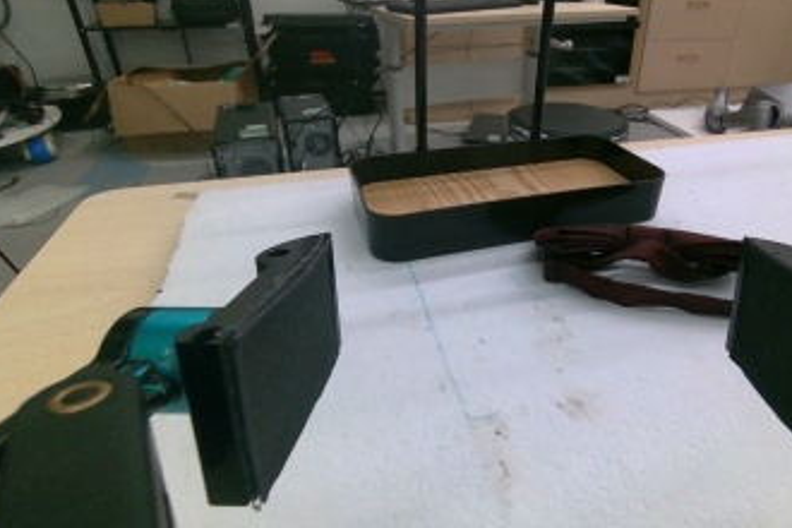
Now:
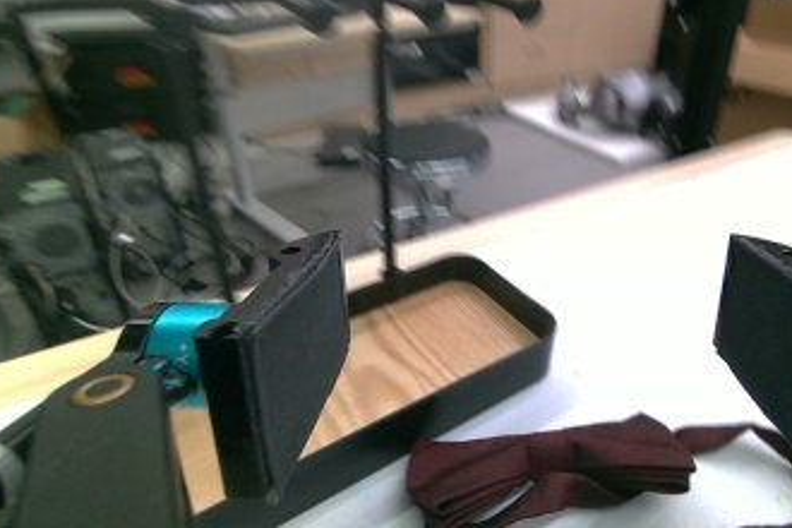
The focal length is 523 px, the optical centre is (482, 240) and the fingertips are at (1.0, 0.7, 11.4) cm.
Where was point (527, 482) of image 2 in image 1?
[625, 243]
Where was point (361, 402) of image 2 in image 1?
[494, 194]
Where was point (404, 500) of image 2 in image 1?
[531, 258]
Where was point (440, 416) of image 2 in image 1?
[563, 220]
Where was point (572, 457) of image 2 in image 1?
[662, 238]
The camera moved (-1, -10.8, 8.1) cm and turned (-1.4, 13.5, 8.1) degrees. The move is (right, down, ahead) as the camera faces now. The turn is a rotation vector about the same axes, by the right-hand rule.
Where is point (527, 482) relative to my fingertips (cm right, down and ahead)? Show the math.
Match in image 1: (625, 243)
Lens distortion: small
Without the rotation = (625, 243) rotated by (1.4, -13.5, -8.1) degrees = (497, 219)
Shift in y = 219 − 482 = -263 px
Pixels from centre = 219 − 240 = -21 px
Depth = (focal length × move down − pixels from centre × move ahead) ÷ shift = (523 × (-10.8) − (-21) × 8.1) ÷ (-263) = (-5648.4 − (-170.1)) ÷ (-263) = -5478.3 ÷ (-263) = 20.8 cm
Right of the camera = (x − centre x) × depth ÷ focal length = (527 − 482) × 20.8 ÷ 523 = 1.8 cm
Down from the camera = (y − centre y) × depth ÷ focal length = (482 − 240) × 20.8 ÷ 523 = 9.6 cm
From the fingertips = (right, down, depth) − fingertips = (1.8, 9.6, 20.8) − (1.0, 0.7, 11.4) = (0.8, 8.9, 9.4) cm
If I closed now, would that point be between the fingertips? no
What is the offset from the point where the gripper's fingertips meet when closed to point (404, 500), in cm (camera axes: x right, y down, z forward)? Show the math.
Match in image 1: (531, 258)
Lens distortion: small
Without the rotation = (531, 258) rotated by (1.4, -13.5, -8.1) degrees = (409, 247)
Shift in y = 247 − 500 = -253 px
Pixels from centre = 247 − 240 = 7 px
Depth = (focal length × move down − pixels from centre × move ahead) ÷ shift = (523 × (-10.8) − 7 × 8.1) ÷ (-253) = (-5648.4 − 56.7) ÷ (-253) = -5705.1 ÷ (-253) = 22.5 cm
Right of the camera = (x − centre x) × depth ÷ focal length = (404 − 482) × 22.5 ÷ 523 = -3.4 cm
Down from the camera = (y − centre y) × depth ÷ focal length = (500 − 240) × 22.5 ÷ 523 = 11.2 cm
From the fingertips = (right, down, depth) − fingertips = (-3.4, 11.2, 22.5) − (1.0, 0.7, 11.4) = (-4.4, 10.5, 11.1) cm
If I closed now, would that point be between the fingertips? no
